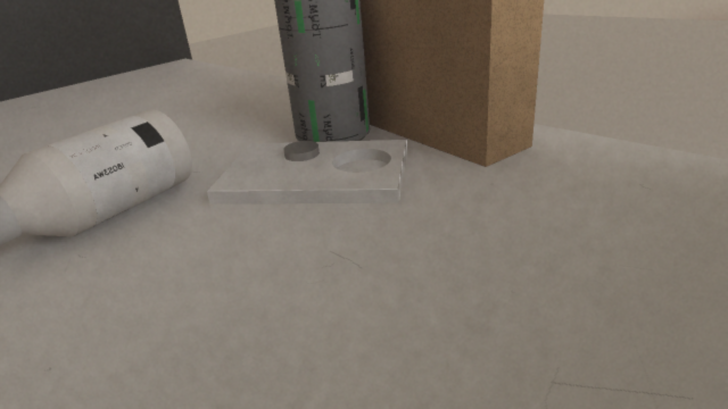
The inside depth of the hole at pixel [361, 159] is 1 cm.
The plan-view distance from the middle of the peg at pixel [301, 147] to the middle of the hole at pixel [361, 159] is 5 cm.
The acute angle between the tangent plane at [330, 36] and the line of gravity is 0°.
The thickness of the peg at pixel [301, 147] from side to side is 3 cm.
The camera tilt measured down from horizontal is 28°.
